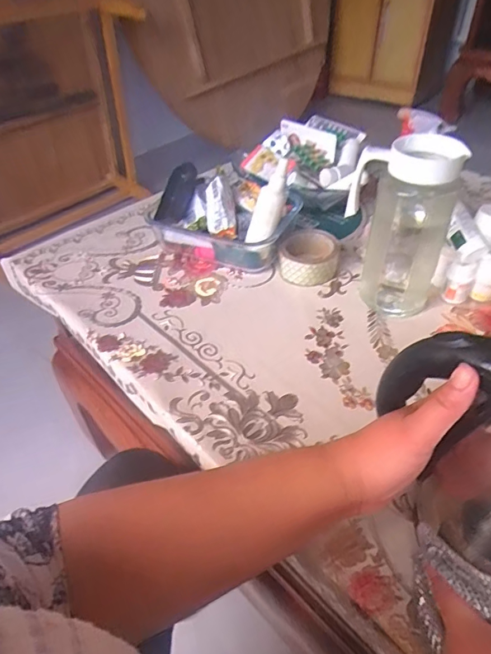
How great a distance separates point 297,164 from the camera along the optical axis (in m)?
0.717

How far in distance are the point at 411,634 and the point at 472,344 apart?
0.218 meters

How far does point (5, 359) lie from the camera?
1447 mm

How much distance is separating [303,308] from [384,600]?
1.116 ft

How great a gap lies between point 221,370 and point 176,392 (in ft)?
0.192

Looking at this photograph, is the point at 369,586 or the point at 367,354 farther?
the point at 367,354

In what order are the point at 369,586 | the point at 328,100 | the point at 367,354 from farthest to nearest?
the point at 328,100
the point at 367,354
the point at 369,586

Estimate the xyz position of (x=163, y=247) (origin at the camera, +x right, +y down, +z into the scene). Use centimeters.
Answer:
(-13.0, -12.5, 69.5)

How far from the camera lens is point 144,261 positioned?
0.685 metres

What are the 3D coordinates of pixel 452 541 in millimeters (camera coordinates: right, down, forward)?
(152, 158, 325)

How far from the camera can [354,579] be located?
348 millimetres

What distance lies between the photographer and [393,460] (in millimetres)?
291

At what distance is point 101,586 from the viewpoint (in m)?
0.275

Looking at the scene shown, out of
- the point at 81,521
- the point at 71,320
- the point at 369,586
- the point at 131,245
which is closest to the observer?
the point at 81,521

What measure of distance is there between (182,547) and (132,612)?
1.86 inches

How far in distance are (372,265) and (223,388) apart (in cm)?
25.1

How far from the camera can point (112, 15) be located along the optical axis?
3.876ft

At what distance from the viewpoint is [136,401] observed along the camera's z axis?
0.542 meters

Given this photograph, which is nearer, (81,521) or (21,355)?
(81,521)

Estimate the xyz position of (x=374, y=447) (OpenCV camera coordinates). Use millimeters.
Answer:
(87, 81, 297)

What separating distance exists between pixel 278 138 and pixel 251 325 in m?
0.394

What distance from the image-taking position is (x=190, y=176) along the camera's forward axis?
700 millimetres

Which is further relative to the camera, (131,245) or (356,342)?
(131,245)
